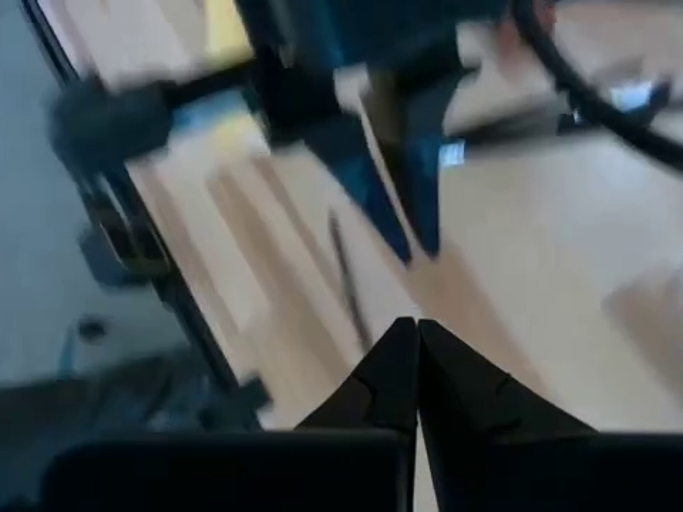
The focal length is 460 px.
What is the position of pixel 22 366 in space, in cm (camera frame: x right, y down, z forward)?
(-109.1, 37.8, 164.5)

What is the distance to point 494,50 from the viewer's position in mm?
288

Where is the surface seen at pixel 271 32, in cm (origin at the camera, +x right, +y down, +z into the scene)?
(-2.1, -6.6, 13.8)

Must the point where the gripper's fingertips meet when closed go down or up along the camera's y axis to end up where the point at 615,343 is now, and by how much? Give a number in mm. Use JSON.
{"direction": "down", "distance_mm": 30}

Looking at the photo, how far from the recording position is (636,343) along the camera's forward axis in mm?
245

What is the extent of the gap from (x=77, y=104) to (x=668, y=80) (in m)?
0.29

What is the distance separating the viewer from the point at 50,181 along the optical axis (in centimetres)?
167.9

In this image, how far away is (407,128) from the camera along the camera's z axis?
160 mm

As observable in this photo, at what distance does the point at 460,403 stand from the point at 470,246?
0.23 m

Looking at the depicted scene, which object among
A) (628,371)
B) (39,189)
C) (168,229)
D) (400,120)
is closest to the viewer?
(400,120)

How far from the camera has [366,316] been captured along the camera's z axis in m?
0.31

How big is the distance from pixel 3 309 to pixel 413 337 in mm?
2031

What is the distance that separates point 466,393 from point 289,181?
0.29 meters

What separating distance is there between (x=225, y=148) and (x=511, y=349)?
253 millimetres

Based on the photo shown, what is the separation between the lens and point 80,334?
5.105 ft

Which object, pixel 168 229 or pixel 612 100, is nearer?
pixel 612 100

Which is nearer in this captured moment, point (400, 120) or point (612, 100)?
point (400, 120)

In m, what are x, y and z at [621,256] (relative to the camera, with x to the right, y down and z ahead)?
(0.159, 0.000, 0.251)

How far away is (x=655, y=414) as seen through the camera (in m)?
0.24

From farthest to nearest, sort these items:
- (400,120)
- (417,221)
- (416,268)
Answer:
(416,268), (417,221), (400,120)

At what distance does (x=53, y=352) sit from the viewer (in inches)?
62.79

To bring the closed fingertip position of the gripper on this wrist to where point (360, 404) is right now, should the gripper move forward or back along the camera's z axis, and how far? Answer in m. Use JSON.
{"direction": "back", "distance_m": 0.043}

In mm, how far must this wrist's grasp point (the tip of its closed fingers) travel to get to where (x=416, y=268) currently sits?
192

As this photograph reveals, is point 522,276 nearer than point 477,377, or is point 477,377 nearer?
point 477,377

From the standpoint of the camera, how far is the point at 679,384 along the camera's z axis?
0.24m

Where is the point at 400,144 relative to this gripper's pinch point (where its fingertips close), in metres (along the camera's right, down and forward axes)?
(0.003, -0.059, 0.058)

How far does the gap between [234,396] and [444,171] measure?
8.39 inches
